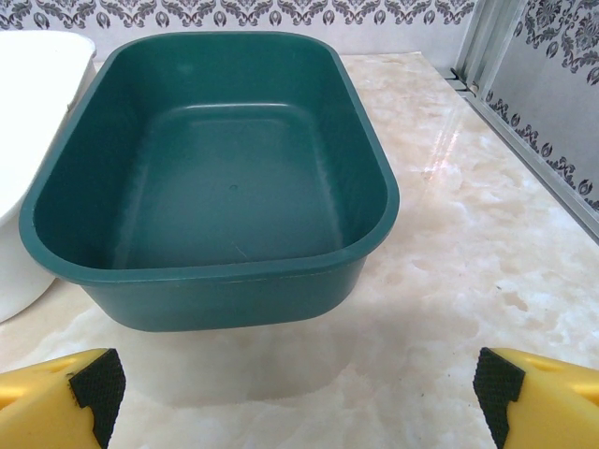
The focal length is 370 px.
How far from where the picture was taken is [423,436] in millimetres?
158

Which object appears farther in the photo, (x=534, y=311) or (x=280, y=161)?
(x=280, y=161)

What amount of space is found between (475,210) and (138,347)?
0.755 ft

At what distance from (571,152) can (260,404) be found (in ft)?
1.199

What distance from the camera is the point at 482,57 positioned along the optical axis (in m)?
0.441

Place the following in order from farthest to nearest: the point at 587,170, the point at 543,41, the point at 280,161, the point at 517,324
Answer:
the point at 543,41 > the point at 587,170 > the point at 280,161 > the point at 517,324

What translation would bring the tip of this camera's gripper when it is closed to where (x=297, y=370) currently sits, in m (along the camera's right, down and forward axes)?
(-0.002, 0.033, 0.083)

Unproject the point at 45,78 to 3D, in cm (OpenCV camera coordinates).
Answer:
(-21.1, -12.5, 30.3)

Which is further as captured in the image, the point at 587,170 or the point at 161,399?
the point at 587,170

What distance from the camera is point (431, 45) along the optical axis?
0.448 meters

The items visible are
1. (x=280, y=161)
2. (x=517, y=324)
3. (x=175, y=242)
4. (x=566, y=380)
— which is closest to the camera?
(x=566, y=380)

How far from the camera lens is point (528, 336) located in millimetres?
193

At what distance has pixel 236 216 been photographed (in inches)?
9.51

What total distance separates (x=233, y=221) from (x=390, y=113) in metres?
0.199

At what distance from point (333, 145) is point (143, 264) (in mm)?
149

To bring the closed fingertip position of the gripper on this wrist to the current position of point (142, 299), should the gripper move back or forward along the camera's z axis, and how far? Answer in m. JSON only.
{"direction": "forward", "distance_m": 0.055}

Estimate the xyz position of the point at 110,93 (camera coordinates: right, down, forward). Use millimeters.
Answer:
(-125, -90, 242)

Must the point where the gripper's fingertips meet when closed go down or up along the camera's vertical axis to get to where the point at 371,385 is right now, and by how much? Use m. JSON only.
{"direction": "down", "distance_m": 0.039}

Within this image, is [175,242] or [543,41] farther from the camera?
[543,41]

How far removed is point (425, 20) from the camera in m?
0.427

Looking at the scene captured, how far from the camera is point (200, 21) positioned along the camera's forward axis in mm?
392

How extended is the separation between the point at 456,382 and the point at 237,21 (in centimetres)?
39.9

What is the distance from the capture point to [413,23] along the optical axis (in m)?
0.427

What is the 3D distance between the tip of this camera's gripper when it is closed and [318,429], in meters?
0.084

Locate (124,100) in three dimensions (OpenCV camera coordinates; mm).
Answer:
(-127, -92, 263)

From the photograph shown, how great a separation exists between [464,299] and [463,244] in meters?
0.044

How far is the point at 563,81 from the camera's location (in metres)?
0.351
